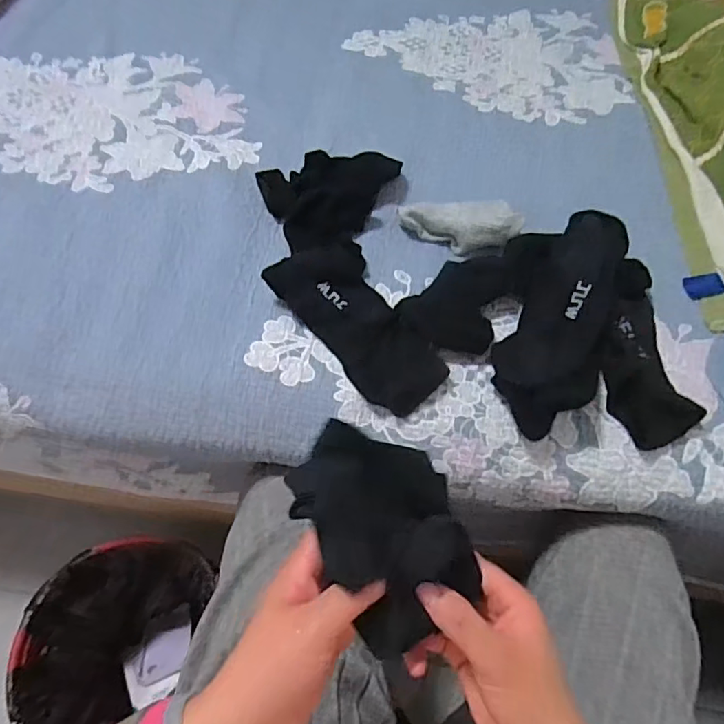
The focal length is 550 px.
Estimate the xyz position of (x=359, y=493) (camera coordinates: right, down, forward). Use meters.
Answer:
(-0.001, 0.070, 0.292)

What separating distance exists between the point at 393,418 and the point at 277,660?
249mm

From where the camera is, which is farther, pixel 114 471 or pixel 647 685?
pixel 114 471

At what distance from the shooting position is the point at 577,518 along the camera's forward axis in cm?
58.6

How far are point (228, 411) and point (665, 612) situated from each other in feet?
1.359

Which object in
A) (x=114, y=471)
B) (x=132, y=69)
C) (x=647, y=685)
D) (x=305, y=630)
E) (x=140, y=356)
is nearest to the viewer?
(x=305, y=630)

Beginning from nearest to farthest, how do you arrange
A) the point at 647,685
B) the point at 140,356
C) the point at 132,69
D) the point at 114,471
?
the point at 647,685, the point at 140,356, the point at 114,471, the point at 132,69

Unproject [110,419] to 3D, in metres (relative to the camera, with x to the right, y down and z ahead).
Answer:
(-0.231, 0.053, 0.504)

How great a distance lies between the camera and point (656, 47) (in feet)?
2.528

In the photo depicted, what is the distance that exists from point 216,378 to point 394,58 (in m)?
0.549

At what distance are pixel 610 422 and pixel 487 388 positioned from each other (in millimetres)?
109

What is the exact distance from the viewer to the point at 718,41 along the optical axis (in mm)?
708

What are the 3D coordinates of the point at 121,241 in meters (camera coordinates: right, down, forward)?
(-0.254, -0.127, 0.581)

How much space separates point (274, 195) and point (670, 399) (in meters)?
0.437

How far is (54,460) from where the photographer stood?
605 mm

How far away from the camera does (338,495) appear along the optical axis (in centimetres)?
28.8

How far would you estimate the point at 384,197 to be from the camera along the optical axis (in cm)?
61.7

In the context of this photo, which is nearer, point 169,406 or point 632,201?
point 169,406

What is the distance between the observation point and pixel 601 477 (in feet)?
1.557

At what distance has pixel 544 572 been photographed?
0.526m

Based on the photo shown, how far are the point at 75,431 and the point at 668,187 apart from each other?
27.05 inches

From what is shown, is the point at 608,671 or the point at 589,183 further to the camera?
the point at 589,183

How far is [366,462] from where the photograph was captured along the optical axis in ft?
0.972
